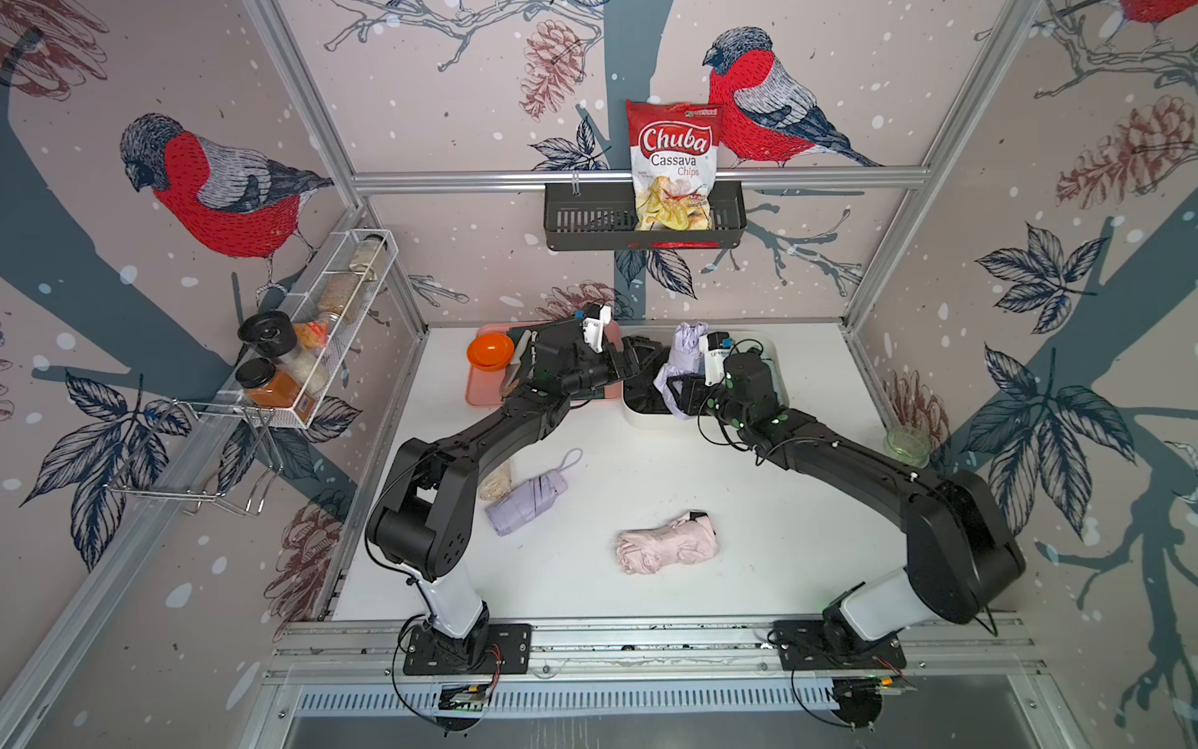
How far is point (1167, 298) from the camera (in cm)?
55.2
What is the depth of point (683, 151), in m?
0.836
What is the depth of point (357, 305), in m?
0.818
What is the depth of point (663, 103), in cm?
86.4
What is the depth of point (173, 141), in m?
0.600
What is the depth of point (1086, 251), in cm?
65.1
